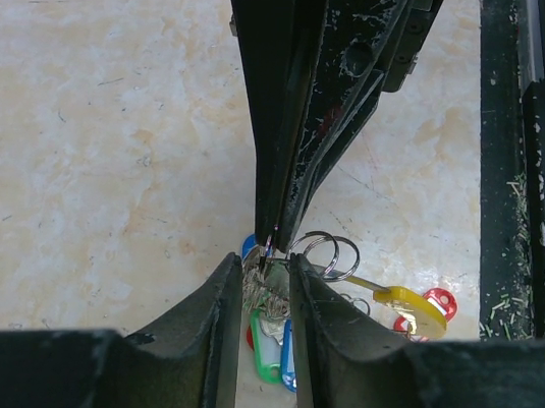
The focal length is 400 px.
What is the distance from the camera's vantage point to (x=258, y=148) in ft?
0.442

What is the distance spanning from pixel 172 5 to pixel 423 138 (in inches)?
11.41

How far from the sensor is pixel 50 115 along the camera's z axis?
359 millimetres

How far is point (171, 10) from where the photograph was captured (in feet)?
1.355

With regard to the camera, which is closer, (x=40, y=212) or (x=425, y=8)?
(x=425, y=8)

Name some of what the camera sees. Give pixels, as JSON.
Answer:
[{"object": "keys", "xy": [265, 284]}]

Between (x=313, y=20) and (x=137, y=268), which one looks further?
(x=137, y=268)

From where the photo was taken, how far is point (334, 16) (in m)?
0.104

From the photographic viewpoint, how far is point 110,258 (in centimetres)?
29.2

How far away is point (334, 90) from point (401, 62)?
1.99 inches

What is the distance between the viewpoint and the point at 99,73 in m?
0.379

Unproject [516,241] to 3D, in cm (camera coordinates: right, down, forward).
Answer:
(18.4, 2.8, 30.0)

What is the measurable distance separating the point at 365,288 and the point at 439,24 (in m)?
0.272

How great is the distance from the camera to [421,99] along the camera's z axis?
0.344m

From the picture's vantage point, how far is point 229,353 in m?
0.093

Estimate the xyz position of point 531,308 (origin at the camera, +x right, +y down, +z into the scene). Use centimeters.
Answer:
(18.0, 7.3, 27.7)

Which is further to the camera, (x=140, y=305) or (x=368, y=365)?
(x=140, y=305)

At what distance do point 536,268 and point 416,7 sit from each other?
0.235m
